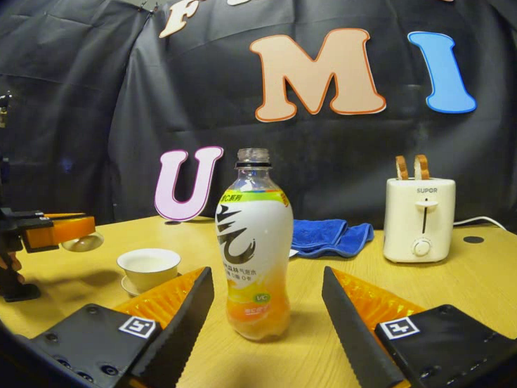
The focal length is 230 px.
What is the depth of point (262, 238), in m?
0.16
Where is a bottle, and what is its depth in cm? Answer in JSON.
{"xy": [254, 246], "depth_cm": 15.8}
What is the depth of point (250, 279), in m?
0.16
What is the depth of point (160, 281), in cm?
22.5
